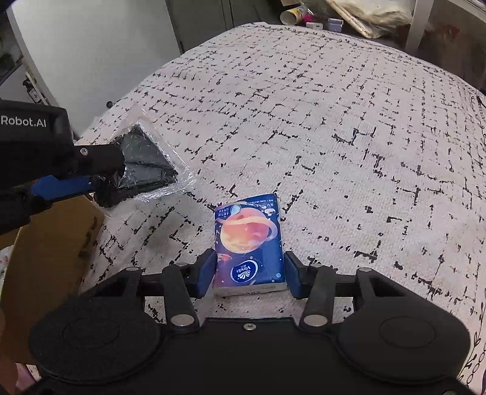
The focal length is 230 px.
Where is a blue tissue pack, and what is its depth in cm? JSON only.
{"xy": [247, 227], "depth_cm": 14.4}
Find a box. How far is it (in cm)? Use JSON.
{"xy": [68, 242], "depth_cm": 16.1}
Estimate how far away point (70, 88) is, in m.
0.804
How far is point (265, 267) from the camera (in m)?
0.126
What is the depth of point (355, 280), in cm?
8.3
